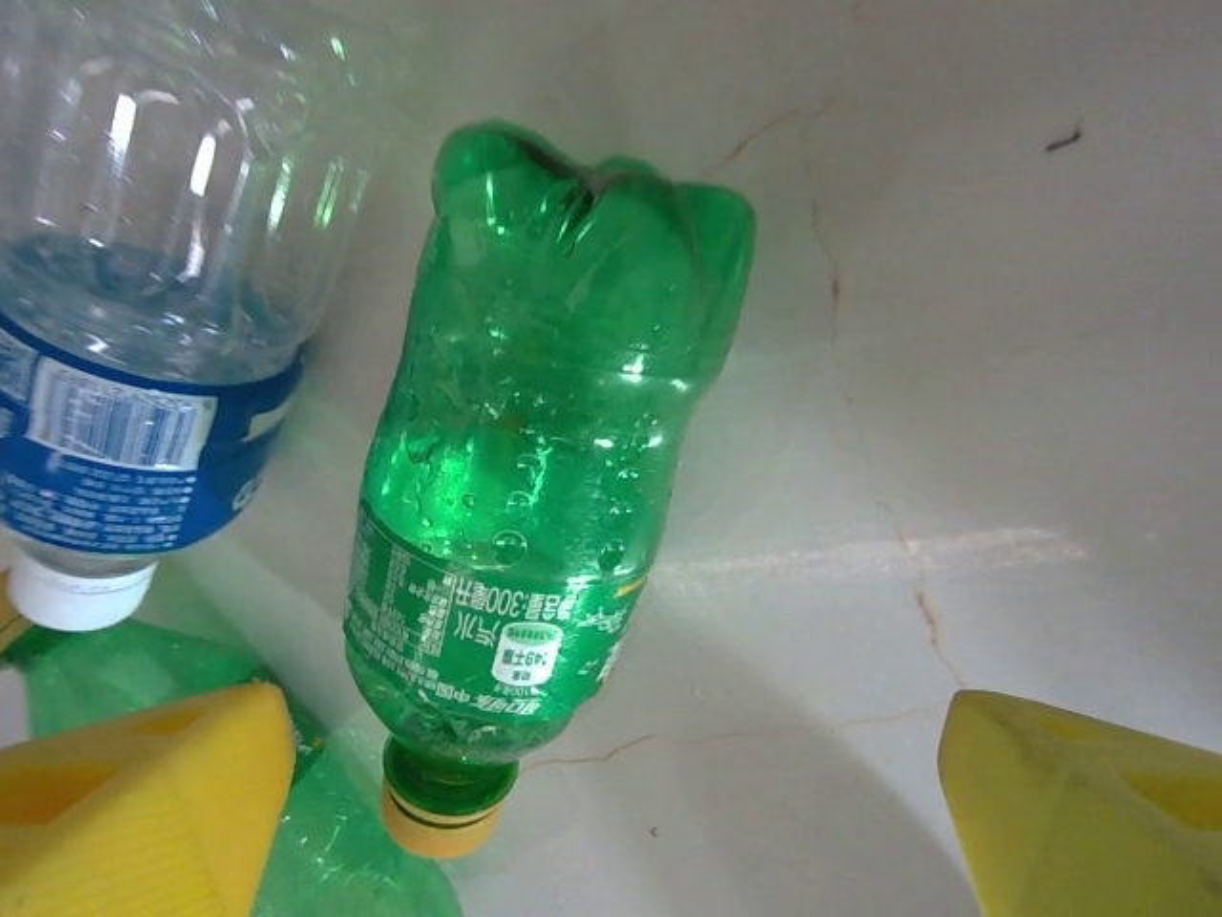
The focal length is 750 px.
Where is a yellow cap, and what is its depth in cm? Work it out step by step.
Pixel: (442, 830)
Opposite edges: (383, 815), (490, 835)
Size in pixels = sqrt((490 - 383)^2 + (835 - 815)^2) = 109 px
Actual size ≈ 2.6 cm
Depth = focal length * actual size / size in pixels = 750 * 2.6 / 109 = 17.9 cm
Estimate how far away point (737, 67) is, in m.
0.145
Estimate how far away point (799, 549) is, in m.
0.171
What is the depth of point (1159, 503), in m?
0.147
